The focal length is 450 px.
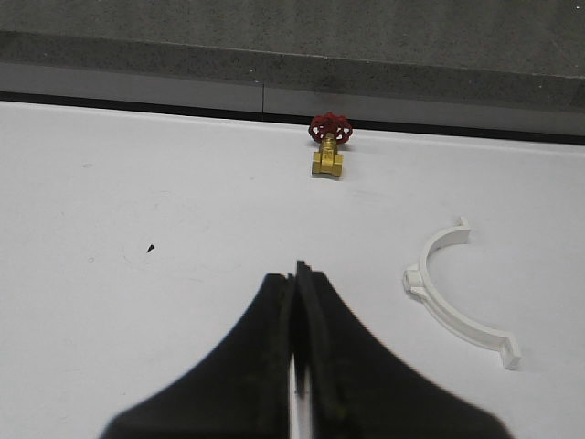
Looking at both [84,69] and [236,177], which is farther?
[84,69]

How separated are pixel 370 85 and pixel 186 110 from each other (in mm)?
241

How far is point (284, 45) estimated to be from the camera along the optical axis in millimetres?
537

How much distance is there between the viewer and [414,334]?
37.0 cm

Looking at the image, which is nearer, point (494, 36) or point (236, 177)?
point (236, 177)

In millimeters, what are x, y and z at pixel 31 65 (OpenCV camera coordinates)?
(-323, -165, 559)

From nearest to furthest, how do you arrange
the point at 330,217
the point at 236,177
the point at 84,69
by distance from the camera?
the point at 330,217 < the point at 236,177 < the point at 84,69

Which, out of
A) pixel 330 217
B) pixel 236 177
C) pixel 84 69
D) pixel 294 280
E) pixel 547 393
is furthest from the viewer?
pixel 84 69

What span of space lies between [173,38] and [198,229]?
24.1cm

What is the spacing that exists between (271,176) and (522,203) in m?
0.278

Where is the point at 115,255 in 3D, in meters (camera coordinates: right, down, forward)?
(-0.163, 0.052, 0.412)

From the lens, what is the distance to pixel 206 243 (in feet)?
1.411

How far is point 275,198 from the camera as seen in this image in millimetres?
483

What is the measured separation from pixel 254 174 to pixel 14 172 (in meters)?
0.259

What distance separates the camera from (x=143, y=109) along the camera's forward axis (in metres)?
0.592

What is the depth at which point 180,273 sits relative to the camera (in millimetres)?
402

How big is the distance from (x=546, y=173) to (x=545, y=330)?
0.231 meters

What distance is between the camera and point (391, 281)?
0.410 metres

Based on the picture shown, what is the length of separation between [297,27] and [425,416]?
0.576 m

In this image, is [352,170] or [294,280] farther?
[352,170]

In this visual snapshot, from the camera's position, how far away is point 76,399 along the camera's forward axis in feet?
1.039

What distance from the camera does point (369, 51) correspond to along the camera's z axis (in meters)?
0.537

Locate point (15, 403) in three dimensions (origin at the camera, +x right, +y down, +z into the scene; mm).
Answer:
(-193, 142, 312)
